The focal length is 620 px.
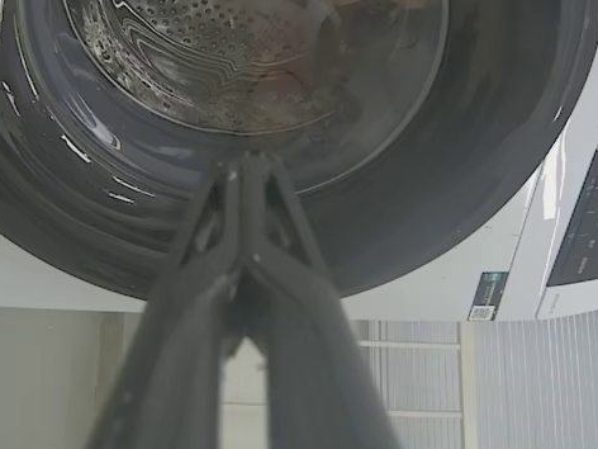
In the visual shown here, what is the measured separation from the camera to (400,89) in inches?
18.92

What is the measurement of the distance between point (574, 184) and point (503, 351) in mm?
1549

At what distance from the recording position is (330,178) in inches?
20.87

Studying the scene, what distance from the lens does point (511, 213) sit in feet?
1.829

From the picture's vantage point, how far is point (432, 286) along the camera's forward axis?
2.003 ft

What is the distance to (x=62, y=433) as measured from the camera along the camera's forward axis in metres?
1.541

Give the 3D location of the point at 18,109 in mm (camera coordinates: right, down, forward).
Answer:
(-215, -86, 456)

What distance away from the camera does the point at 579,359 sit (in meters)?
1.924

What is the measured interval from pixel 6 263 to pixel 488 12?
0.475 m

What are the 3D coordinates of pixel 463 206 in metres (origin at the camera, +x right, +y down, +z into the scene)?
(0.126, -0.015, 0.500)

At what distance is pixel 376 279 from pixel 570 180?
182 millimetres

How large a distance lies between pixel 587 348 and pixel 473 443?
0.429m

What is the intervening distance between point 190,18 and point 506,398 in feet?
5.873

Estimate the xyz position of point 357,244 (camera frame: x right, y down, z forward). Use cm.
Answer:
(4.7, 1.5, 53.1)

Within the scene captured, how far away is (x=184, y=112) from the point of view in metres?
0.540

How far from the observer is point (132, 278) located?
21.33 inches

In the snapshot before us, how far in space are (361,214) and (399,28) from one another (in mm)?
154

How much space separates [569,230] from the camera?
57.8cm
